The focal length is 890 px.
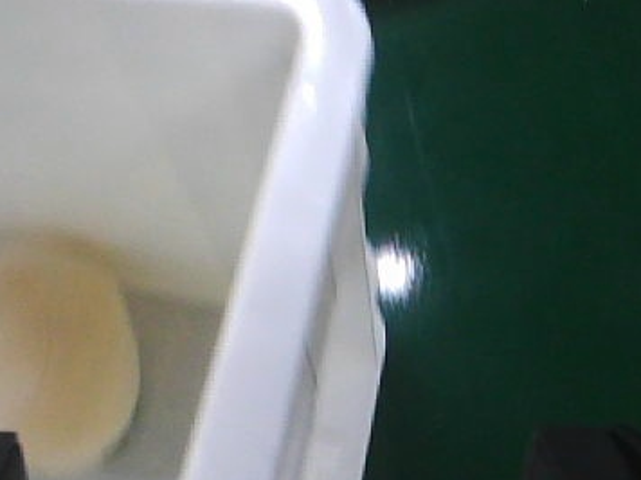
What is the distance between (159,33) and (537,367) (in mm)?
230

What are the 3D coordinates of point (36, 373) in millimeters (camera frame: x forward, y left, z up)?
(312, 101, -48)

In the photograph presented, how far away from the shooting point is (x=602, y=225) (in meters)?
0.399

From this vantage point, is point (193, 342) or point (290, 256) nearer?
point (290, 256)

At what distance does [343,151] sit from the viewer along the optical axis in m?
0.179

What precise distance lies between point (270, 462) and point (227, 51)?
0.107 m

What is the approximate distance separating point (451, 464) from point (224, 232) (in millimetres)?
141

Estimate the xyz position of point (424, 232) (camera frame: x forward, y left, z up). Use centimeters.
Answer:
(40.4, -4.7, 0.3)

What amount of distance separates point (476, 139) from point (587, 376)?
12.1cm

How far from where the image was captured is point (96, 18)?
0.215 metres

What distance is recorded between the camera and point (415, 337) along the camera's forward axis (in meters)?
0.383

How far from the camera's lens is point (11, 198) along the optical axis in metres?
0.325

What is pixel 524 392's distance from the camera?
370 mm

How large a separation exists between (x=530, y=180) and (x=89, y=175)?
0.687 feet

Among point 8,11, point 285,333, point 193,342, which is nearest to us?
point 285,333

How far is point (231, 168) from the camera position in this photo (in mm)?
257

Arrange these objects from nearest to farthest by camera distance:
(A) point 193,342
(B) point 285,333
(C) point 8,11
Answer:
1. (B) point 285,333
2. (C) point 8,11
3. (A) point 193,342

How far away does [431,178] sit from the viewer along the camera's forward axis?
0.415 meters

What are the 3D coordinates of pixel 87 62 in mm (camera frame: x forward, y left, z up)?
(232, 61, 47)

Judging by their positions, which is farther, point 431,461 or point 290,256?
point 431,461

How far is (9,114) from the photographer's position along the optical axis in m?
0.265

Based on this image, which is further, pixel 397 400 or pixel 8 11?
pixel 397 400

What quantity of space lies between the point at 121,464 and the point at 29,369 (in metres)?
0.060
